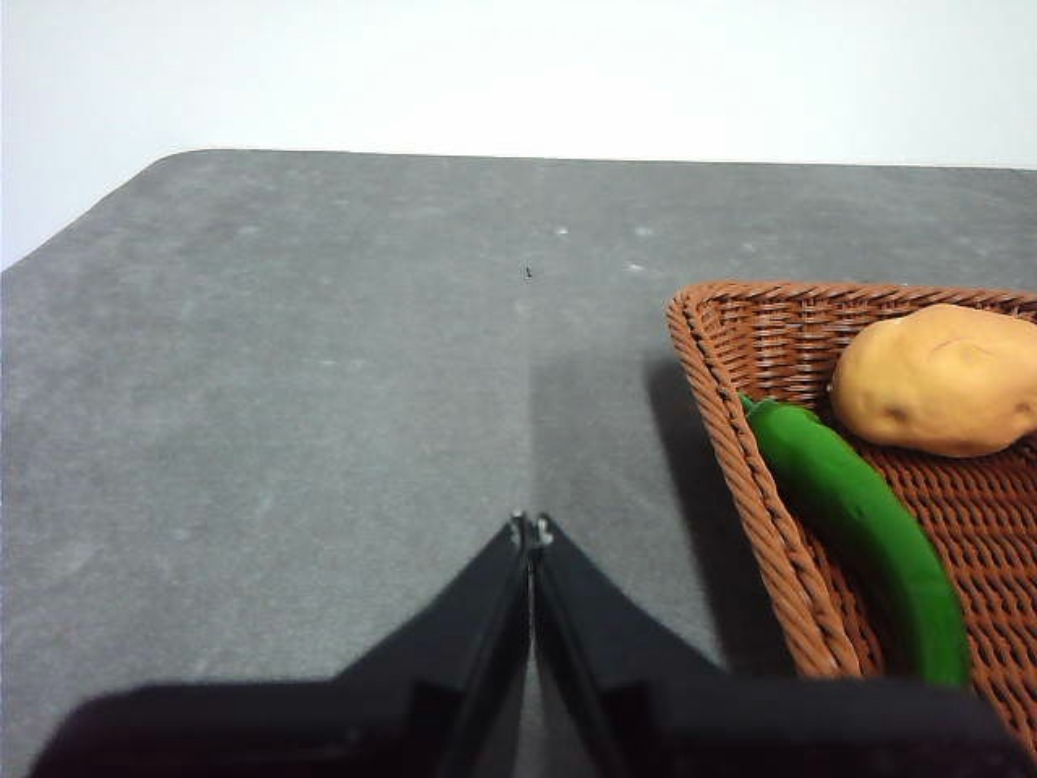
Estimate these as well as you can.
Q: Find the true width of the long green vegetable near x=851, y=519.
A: 1.2 inches.
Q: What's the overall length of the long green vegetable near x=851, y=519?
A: 4.9 inches.
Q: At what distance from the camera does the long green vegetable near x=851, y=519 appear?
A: 10.2 inches.
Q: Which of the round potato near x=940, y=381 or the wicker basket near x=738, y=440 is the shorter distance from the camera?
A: The wicker basket.
